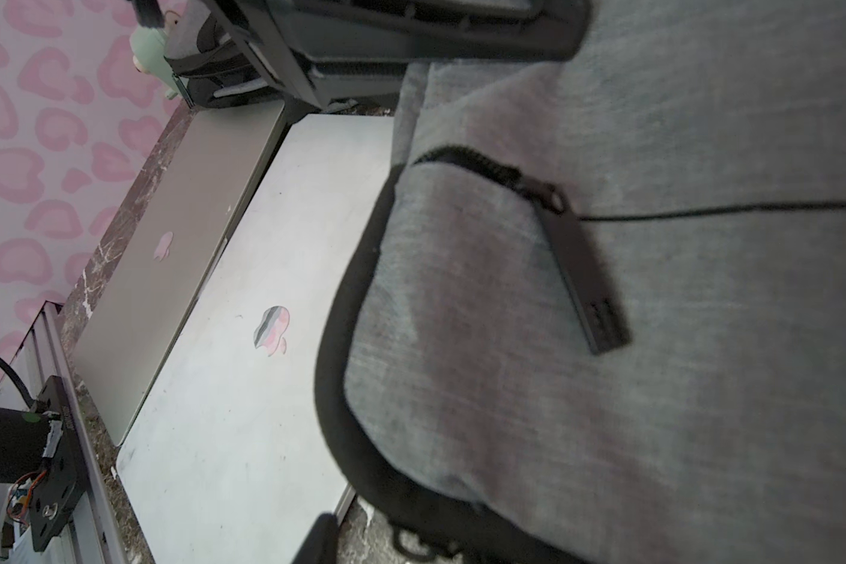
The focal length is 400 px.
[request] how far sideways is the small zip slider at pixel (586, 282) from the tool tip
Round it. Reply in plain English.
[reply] Measured sideways from the fingers, the position of the small zip slider at pixel (586, 282) is 4 centimeters to the right.
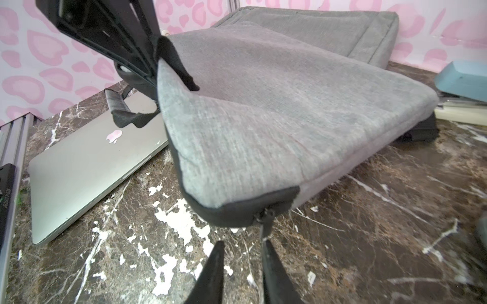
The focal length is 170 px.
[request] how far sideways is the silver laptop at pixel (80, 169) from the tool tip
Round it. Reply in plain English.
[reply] Measured sideways from the fingers, the position of the silver laptop at pixel (80, 169) is 29 centimeters to the left.
